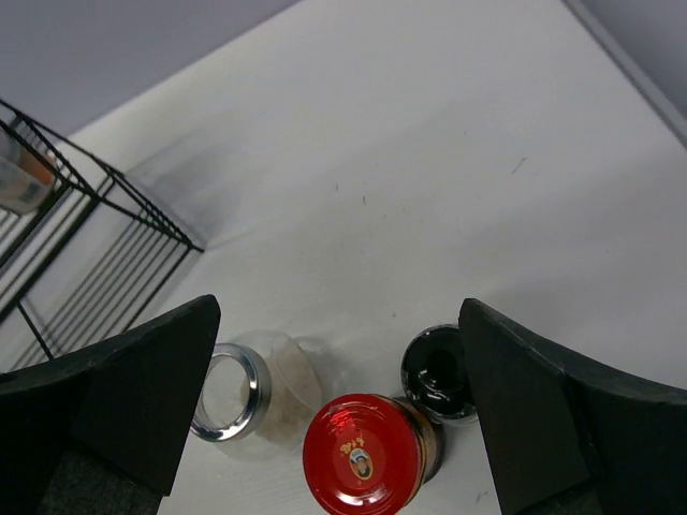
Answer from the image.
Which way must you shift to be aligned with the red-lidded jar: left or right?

Right.

